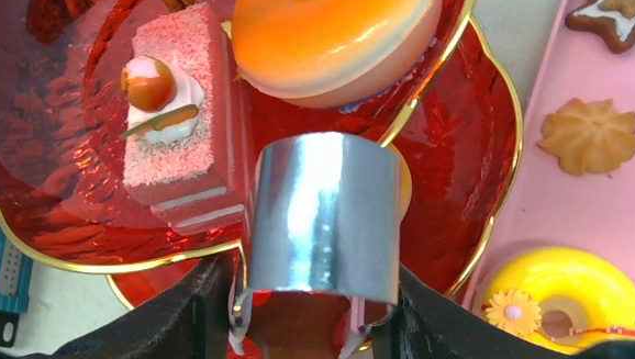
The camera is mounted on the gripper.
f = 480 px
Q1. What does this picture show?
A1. A gripper with black jaws is at a shiny silver object over red, gold-rimmed dishes holding cake-like items, with biscuits and a yellow ring doughnut on a pink surface to the right.

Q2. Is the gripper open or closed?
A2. Partly open

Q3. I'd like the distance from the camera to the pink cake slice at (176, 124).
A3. Around 12.7 cm.

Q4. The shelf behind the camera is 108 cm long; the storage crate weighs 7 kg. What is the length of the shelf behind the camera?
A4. 108 cm

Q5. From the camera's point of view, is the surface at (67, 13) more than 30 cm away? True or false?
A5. false

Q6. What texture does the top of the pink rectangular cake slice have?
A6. It has a rough, crumbly texture with pale flecks.

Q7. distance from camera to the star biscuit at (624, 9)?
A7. That's 25.3 cm.

